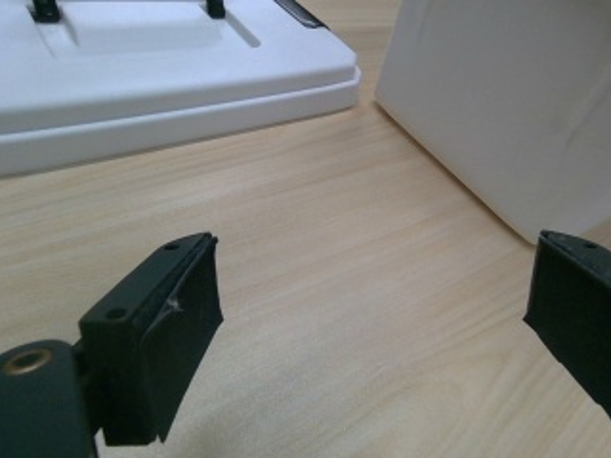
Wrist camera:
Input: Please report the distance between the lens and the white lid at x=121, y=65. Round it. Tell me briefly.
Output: Roughly 25 centimeters from the viewpoint.
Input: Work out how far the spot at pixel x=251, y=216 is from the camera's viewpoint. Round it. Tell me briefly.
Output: Estimated at 23 centimeters.
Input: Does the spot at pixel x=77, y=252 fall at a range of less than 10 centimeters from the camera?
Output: No
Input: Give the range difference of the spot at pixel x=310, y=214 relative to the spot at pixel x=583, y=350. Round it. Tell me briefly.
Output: About 16 centimeters further away.
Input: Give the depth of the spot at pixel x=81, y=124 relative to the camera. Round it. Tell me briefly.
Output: 23 centimeters, roughly.
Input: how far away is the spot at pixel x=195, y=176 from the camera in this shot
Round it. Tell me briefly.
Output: I'd say 25 centimeters.
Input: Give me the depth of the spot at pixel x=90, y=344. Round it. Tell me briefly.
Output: Maybe 7 centimeters.
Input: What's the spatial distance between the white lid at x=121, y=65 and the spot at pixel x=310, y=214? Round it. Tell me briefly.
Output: Around 14 centimeters.
